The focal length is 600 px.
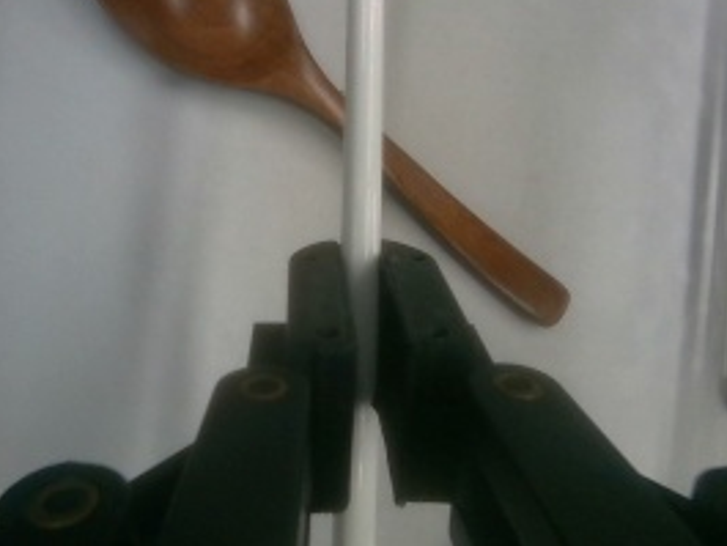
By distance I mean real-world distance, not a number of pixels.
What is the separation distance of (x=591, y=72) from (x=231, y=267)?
14.3cm

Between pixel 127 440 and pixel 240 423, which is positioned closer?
pixel 240 423

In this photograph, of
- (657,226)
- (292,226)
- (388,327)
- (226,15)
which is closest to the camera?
(388,327)

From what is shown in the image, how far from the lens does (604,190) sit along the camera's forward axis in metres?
0.22

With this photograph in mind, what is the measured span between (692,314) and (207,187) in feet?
0.60

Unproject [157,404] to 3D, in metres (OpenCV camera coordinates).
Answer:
(-0.055, 0.035, 0.156)

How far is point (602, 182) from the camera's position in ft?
0.71

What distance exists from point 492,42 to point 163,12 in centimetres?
10.8

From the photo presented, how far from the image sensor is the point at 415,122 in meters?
0.19

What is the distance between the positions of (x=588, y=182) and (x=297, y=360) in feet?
0.56

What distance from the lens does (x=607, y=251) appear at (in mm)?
217

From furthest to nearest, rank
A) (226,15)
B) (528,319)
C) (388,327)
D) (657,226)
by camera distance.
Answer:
(657,226)
(528,319)
(226,15)
(388,327)

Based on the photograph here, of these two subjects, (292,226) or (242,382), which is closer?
(242,382)

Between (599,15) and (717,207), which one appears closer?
(599,15)

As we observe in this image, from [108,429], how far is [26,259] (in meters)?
0.05

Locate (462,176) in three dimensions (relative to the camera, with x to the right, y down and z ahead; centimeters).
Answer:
(3.1, -3.1, 19.3)

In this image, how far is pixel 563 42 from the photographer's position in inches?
8.20

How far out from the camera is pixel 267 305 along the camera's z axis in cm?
16.7

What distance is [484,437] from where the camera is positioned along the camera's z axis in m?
0.07

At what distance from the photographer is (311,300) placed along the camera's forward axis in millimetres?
82

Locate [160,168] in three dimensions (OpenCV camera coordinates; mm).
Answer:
(-55, -28, 155)

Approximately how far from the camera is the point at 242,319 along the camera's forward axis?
0.16 metres
